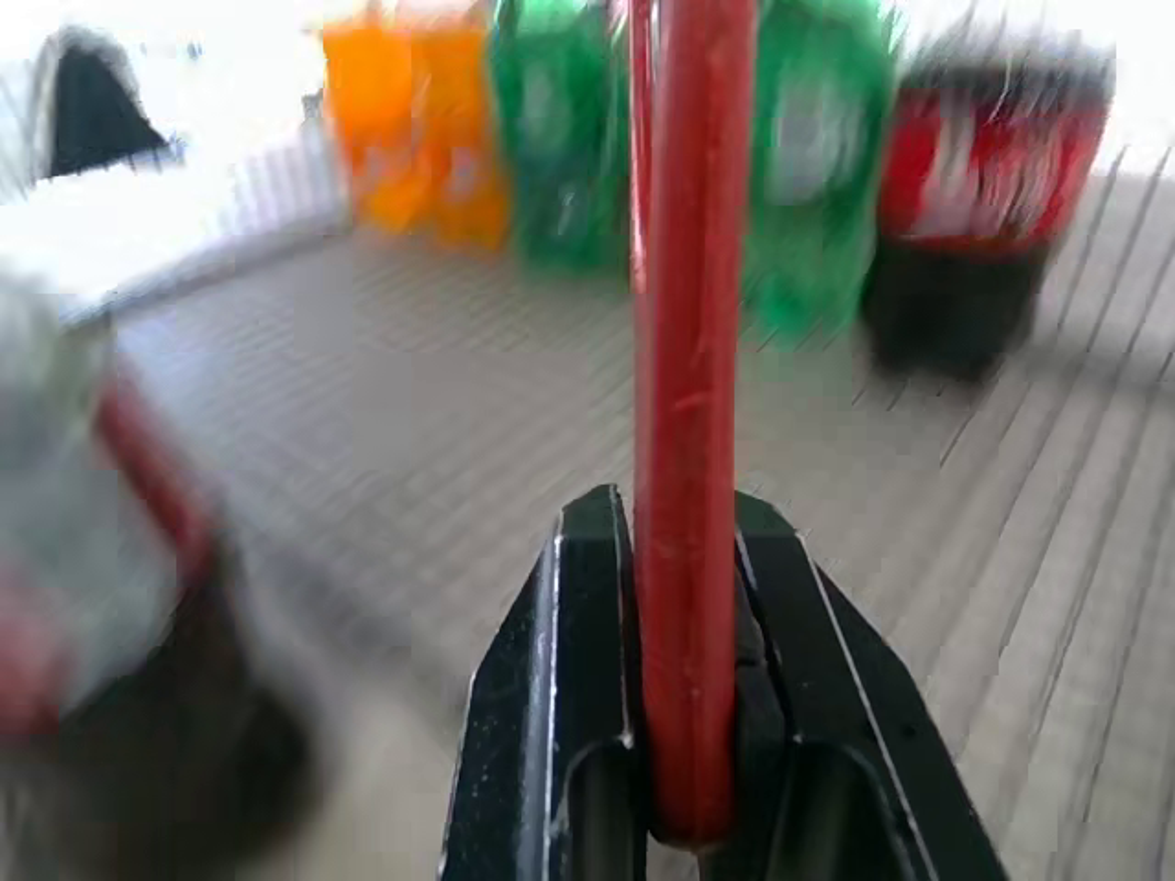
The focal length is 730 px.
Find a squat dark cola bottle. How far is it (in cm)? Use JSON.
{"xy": [1001, 114], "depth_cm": 20.9}
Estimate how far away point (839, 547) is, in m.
0.214
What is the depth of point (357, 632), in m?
0.199
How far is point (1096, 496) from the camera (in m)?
0.226
